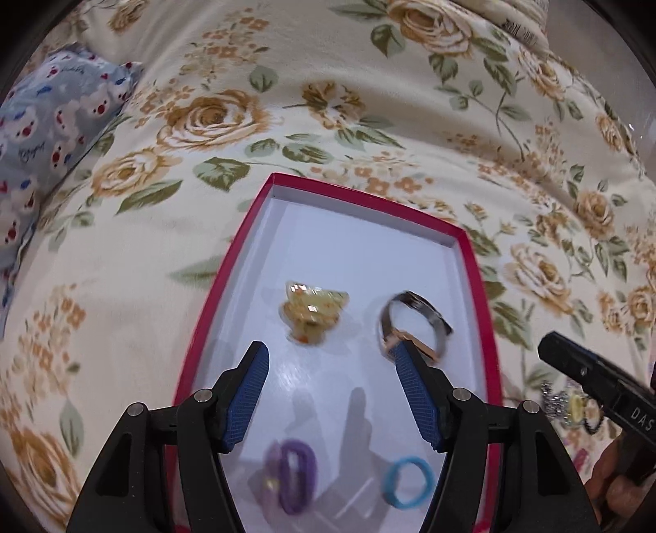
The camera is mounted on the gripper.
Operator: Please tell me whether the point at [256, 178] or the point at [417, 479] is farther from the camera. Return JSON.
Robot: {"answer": "point at [256, 178]"}
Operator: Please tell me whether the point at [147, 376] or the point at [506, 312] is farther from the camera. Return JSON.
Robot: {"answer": "point at [506, 312]"}
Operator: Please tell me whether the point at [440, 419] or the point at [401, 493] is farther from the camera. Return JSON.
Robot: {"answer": "point at [401, 493]"}
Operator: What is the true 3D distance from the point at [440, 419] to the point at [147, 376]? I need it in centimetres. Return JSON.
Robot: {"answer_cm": 17.9}
